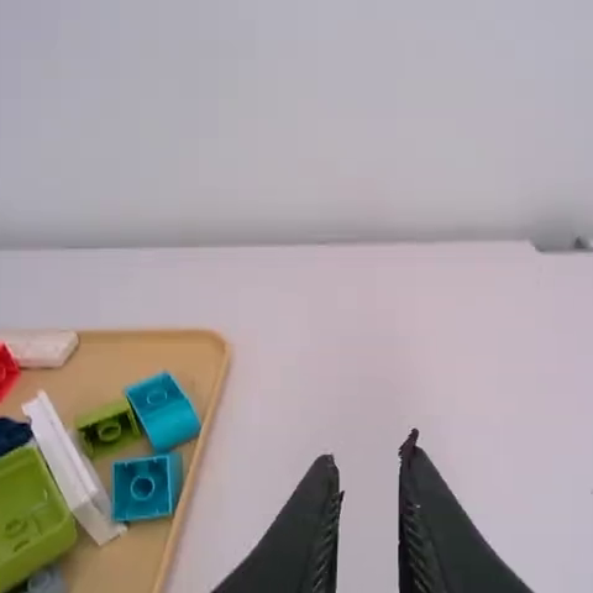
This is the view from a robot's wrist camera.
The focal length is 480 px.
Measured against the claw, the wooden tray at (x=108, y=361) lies left.
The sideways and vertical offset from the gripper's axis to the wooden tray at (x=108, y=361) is 210 millimeters left and 142 millimeters down.
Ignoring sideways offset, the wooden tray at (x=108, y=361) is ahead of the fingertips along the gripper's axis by 257 millimeters.
